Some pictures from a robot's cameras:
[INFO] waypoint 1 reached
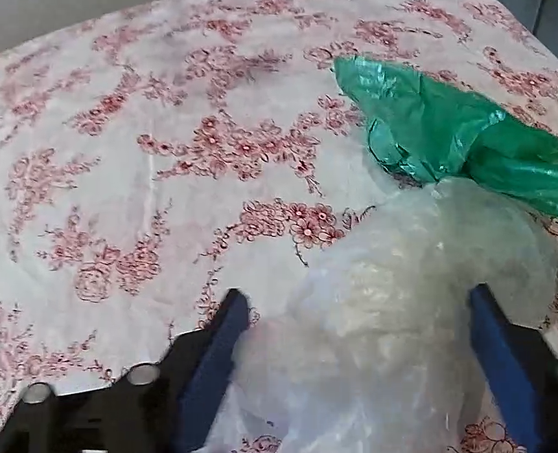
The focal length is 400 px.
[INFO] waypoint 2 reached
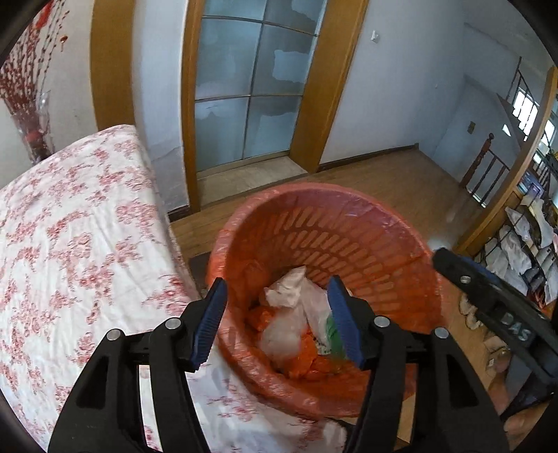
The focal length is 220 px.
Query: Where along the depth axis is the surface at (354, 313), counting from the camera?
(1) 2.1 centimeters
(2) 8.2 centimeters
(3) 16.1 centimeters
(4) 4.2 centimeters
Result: (2) 8.2 centimeters
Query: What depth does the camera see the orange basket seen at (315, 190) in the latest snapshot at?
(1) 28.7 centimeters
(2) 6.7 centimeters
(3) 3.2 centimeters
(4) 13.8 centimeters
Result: (1) 28.7 centimeters
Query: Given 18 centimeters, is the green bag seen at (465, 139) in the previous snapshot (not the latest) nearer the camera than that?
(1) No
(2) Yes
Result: (2) Yes
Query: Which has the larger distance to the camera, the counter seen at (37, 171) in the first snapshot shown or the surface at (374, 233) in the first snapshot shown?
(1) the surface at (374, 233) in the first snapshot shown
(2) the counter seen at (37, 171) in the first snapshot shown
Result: (2) the counter seen at (37, 171) in the first snapshot shown
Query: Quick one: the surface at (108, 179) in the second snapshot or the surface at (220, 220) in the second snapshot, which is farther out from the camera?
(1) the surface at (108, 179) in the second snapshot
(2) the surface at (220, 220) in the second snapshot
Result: (2) the surface at (220, 220) in the second snapshot
